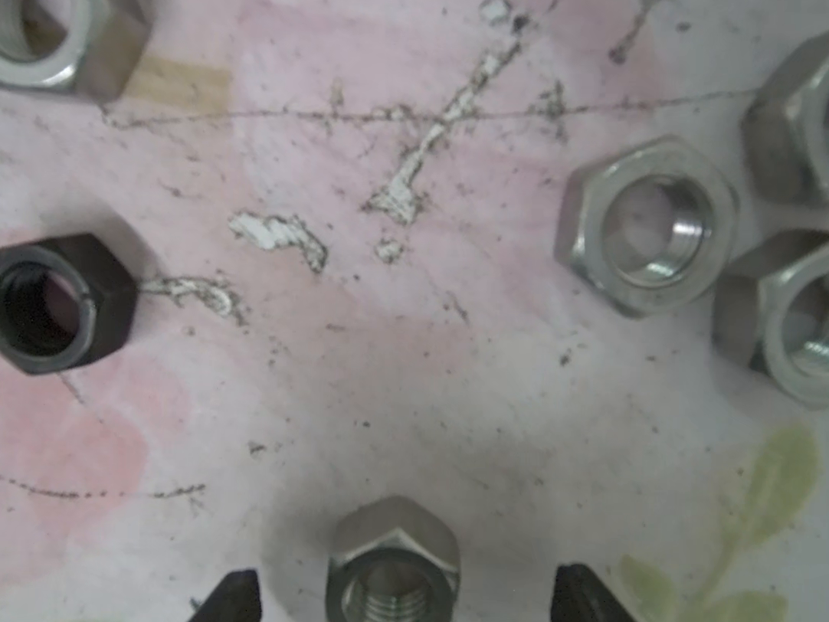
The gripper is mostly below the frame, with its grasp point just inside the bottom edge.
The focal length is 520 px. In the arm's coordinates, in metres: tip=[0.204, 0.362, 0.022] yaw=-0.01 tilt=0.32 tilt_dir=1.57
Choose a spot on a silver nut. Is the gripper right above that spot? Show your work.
Silver nut: at (391, 593)
Spot straight below the gripper: (404, 590)
Gap right in the image ≈ -0.002 m
Gap up in the image ≈ -0.002 m
Image right, in the arm's axes = (cos(yaw), sin(yaw)) = (cos(-0.01), sin(-0.01)) = (1.000, -0.010)
Image up, in the arm's axes = (-sin(yaw), cos(yaw)) = (0.010, 1.000)
Move = gap right × image right + gap up × image up = -0.002 × (1.000, -0.010) + (-0.002) × (0.010, 1.000) = (-0.002, -0.002) m
Target = tip + move = (0.204, 0.362) + (-0.002, -0.002) = (0.202, 0.360) m
Distance to move = √((-0.002)² + (-0.002)²) = 0.003 m
Lined up (within 0.02 m)? 0.003 < 0.02, so yes
